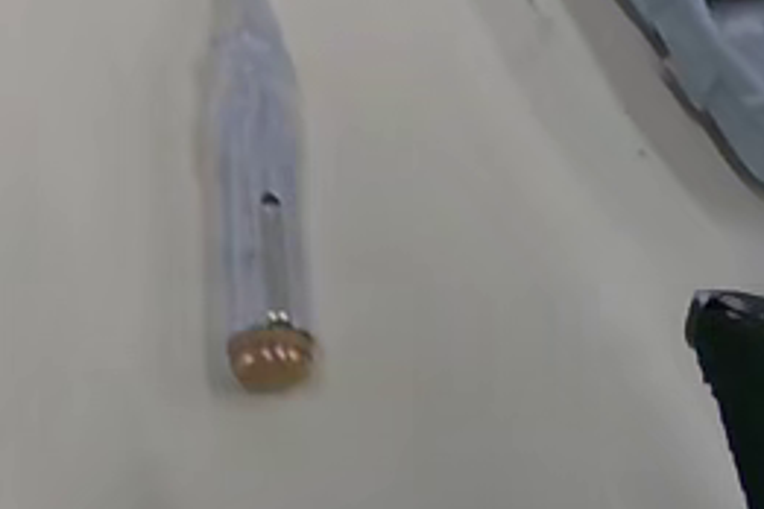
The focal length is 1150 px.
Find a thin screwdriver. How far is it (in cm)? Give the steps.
Location: (256, 77)
Opposite edges: (212, 119), (297, 113)
Size in pixels = √((297 − 212)² + (119 − 113)²) = 85 px
Physical size ≈ 1.6 cm
Depth = focal length × physical size ÷ size in pixels = 1150 × 1.6 ÷ 85 = 21.6 cm
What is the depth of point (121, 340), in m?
0.182
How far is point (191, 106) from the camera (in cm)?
20.8
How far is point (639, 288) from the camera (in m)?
0.194
